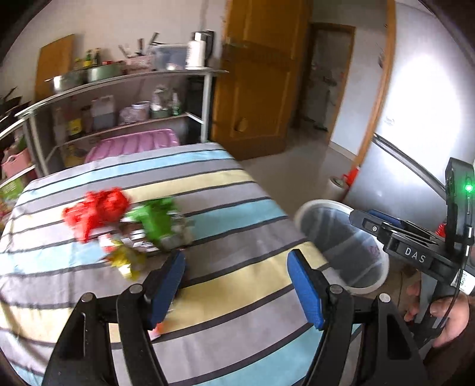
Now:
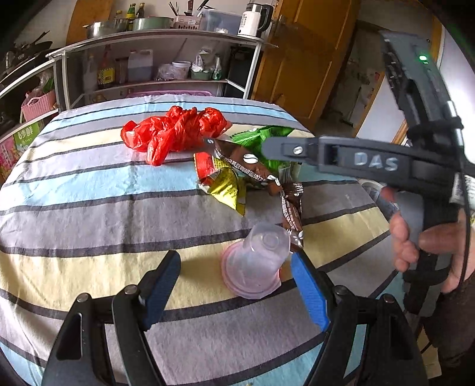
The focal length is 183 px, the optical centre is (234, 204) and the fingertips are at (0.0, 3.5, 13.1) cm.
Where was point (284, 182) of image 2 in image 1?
[171, 248]
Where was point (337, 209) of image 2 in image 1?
[239, 261]
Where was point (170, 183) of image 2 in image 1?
[94, 256]
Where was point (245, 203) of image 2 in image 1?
[141, 270]
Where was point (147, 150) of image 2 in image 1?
[79, 230]
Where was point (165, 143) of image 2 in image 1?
[87, 225]
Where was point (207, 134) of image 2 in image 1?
[114, 213]
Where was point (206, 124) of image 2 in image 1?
[110, 206]
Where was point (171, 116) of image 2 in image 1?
[88, 201]
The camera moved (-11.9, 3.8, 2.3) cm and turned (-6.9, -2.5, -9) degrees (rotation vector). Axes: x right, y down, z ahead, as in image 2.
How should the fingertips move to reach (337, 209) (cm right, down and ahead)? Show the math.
In image 1: (239, 261)
Lens distortion: too large to triangulate
Depth ~ 19.7 cm
Right of the camera ~ 12.5 cm
Down from the camera ~ 0.6 cm
Offset = (right, down, depth) - fingertips = (12.5, 0.6, 19.7) - (0.0, 3.5, 13.1) = (12.5, -2.9, 6.6) cm
Would the fingertips close on that exact spot? no
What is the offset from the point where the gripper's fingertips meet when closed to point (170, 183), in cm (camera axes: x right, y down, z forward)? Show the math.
In image 1: (94, 256)
Lens distortion: too large to triangulate
Depth ~ 16.8 cm
Right of the camera ~ -6.2 cm
Down from the camera ~ -2.0 cm
Offset = (right, down, depth) - fingertips = (-6.2, -2.0, 16.8) - (0.0, 3.5, 13.1) = (-6.2, -5.5, 3.7) cm
Would the fingertips close on that exact spot? no
